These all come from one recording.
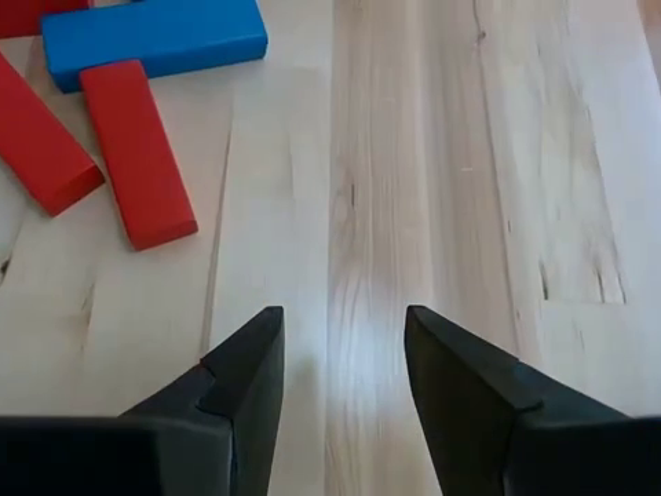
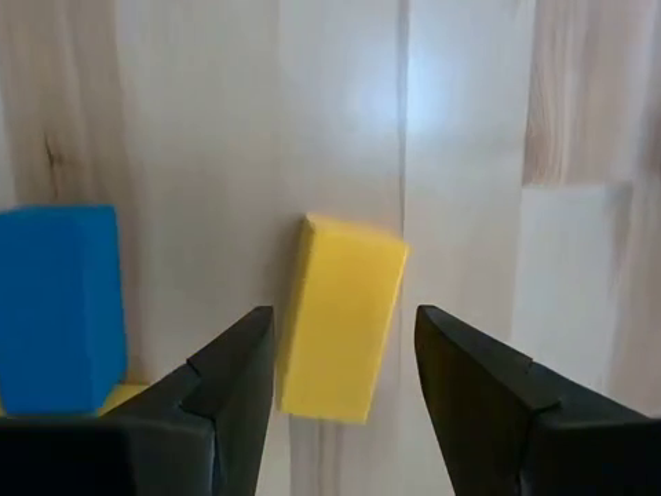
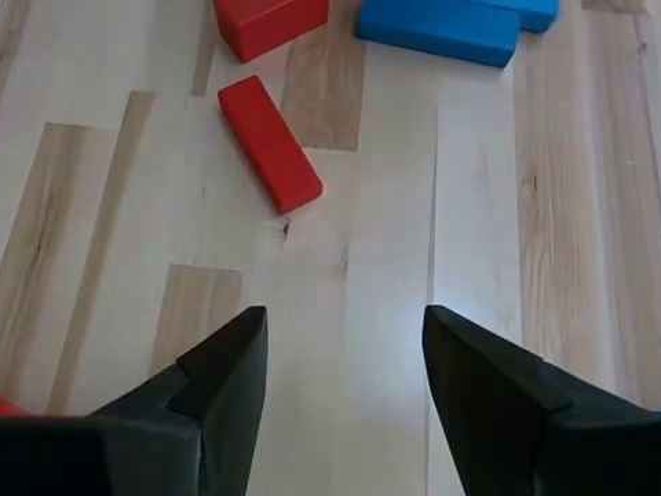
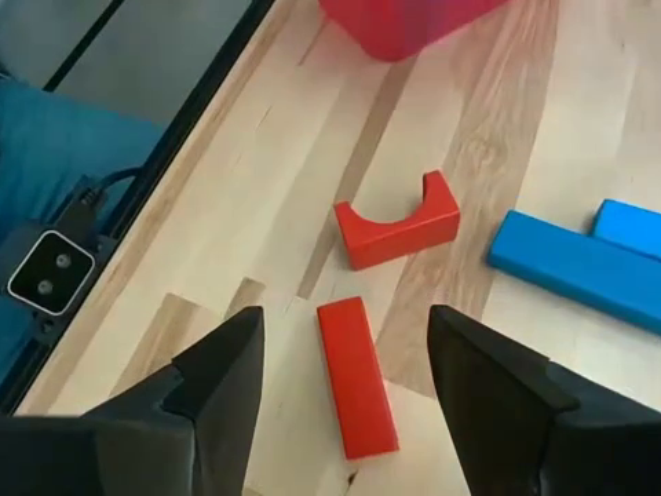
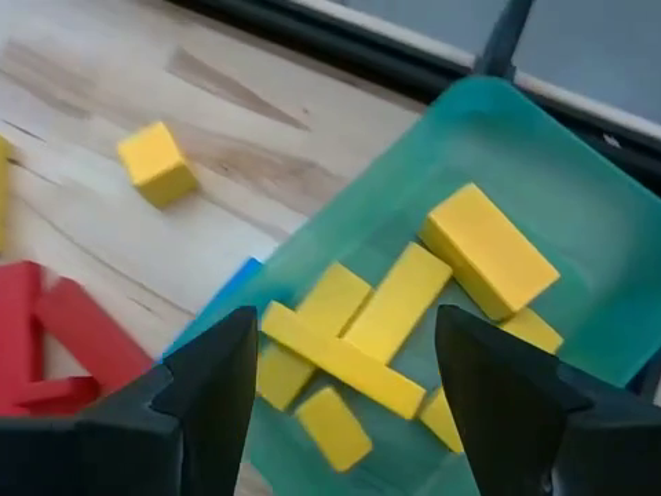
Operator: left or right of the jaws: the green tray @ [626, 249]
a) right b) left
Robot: a)
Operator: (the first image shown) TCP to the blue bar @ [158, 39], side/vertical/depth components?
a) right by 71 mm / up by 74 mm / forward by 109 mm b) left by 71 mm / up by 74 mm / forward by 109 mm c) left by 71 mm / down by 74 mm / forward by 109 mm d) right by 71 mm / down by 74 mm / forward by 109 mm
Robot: b)
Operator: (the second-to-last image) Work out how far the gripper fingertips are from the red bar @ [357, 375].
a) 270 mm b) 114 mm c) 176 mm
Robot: b)
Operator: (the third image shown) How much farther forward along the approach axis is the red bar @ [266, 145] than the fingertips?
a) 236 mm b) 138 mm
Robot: b)
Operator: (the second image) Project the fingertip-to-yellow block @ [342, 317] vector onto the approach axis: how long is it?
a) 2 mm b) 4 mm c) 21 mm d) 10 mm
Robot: c)
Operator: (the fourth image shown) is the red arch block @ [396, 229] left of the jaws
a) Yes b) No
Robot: b)
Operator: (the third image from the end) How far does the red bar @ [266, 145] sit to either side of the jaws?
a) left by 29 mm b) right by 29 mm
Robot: a)
